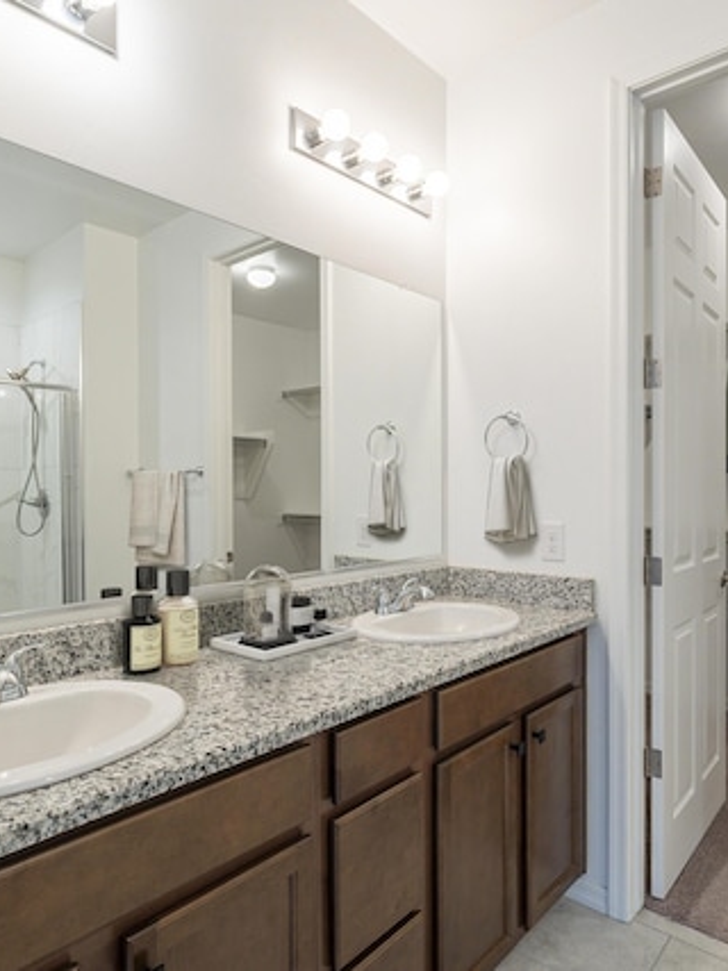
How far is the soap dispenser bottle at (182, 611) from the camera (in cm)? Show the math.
Endpoints: (176, 567), (184, 665)
True size ≈ 20.4 cm
Size in the image = √((184 − 176)² + (665 − 567)²) = 98 px
Focal length ≈ 650 px
Depth = focal length × true size ÷ size in the image = 650 × 20.4 ÷ 98 = 135.3 cm
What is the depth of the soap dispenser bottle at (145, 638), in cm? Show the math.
Endpoints: (143, 591), (143, 674)
True size ≈ 16.5 cm
Size in the image = 674 − 591 = 83 px
Depth = focal length × true size ÷ size in the image = 650 × 16.5 ÷ 83 = 129.2 cm
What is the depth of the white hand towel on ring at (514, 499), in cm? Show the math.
Endpoints: (506, 455), (511, 543)
True size ≈ 27.0 cm
Size in the image = √((511 − 506)² + (543 − 455)²) = 88 px
Depth = focal length × true size ÷ size in the image = 650 × 27.0 ÷ 88 = 199.4 cm
